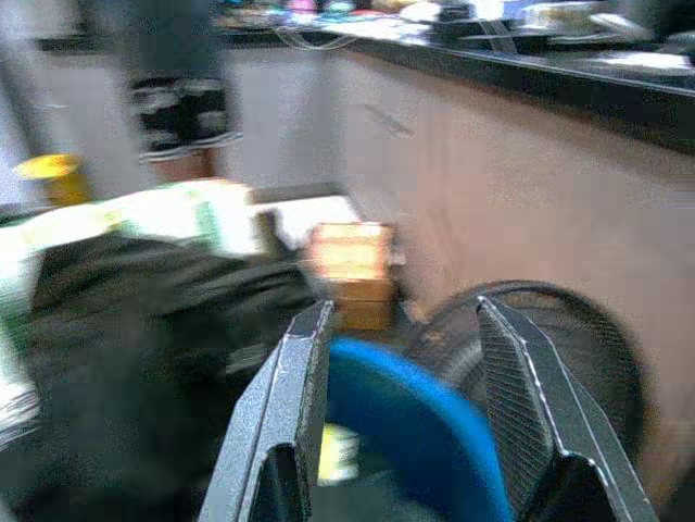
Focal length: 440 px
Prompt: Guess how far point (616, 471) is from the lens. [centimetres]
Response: 6.4 cm

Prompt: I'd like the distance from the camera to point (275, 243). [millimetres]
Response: 398 mm

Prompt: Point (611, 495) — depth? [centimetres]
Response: 6.1 cm

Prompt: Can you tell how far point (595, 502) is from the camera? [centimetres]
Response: 6.3 cm

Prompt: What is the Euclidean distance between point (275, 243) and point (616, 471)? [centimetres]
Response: 35.4 cm

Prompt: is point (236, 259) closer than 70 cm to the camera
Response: Yes

